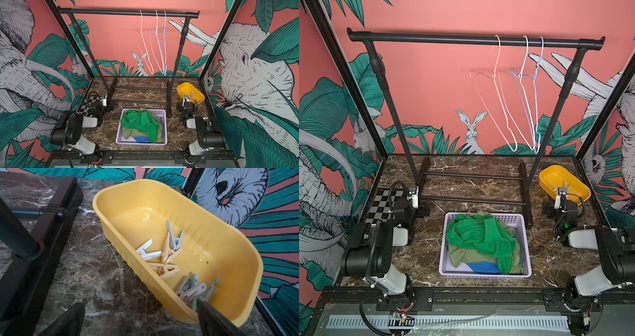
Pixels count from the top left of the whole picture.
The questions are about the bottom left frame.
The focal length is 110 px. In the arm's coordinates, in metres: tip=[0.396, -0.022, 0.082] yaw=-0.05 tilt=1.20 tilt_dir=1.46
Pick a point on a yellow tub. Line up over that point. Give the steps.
Yellow tub: at (136, 192)
Spot straight below the gripper: (131, 323)
Offset right in the picture ~ -0.007 m, ignoring height (the point only appears right of the landing spot because of the viewpoint)
Offset up in the picture ~ 0.216 m
Picture right, in the arm's axes = (cos(yaw), sin(yaw)) = (cos(-0.05), sin(-0.05)) = (0.999, -0.050)
Picture up, in the arm's axes = (-sin(yaw), cos(yaw)) = (0.050, 0.999)
Move = offset right * picture right + offset up * picture up = -0.007 * (0.999, -0.050) + 0.216 * (0.050, 0.999) = (0.004, 0.216) m
New position = tip + move = (0.396, -0.022) + (0.004, 0.216) = (0.400, 0.194) m
Length of the move = sqrt(0.004**2 + 0.216**2) = 0.216 m
Already lined up (within 0.02 m)? 0.216 >= 0.02, so no
